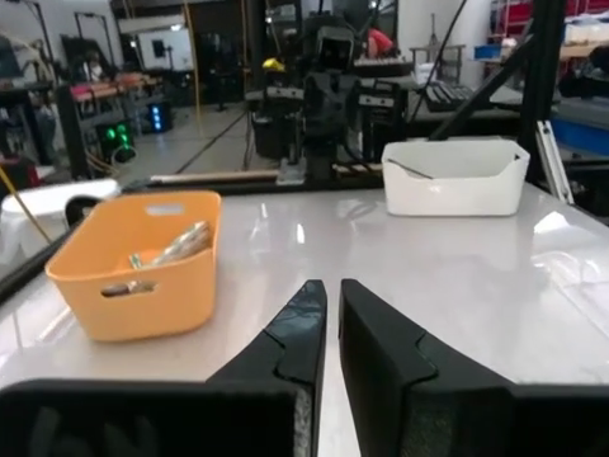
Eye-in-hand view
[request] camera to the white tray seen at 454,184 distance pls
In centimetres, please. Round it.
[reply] Depth: 56 centimetres.
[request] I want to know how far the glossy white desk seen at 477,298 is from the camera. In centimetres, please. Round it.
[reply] Looks like 40 centimetres.
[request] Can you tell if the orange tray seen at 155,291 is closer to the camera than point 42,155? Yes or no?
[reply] Yes.
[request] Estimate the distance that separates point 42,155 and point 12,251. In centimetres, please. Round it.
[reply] Approximately 209 centimetres.
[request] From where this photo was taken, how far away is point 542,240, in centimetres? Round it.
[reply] About 49 centimetres from the camera.
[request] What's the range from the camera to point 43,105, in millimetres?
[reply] Approximately 3178 millimetres.
